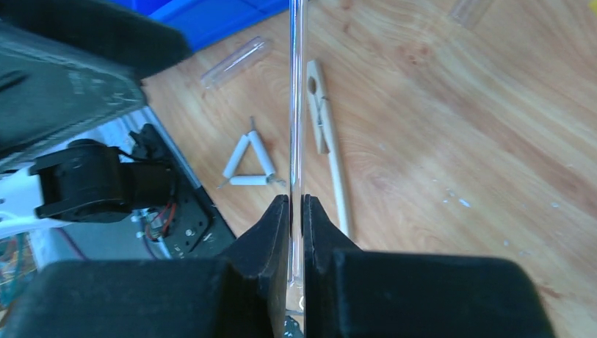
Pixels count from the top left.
Question: Please determine how far apart the spot at pixel [334, 178] and the clay triangle at [247, 164] are. In mm, please.
Answer: 119

Question: is the clay triangle at [247, 164] further away than 800 millimeters from cam
Answer: no

Question: Depth to the spot at pixel [95, 66], please. In mm, please.
Answer: 98

Question: Estimate depth: the spot at pixel [381, 171]. In mm, please.
Answer: 279

Question: I'd like the distance from the camera to the spot at pixel [334, 178]. In mm, please.
Answer: 294

Question: Let me know the depth of the spot at pixel [474, 214]. In mm, please.
Answer: 239

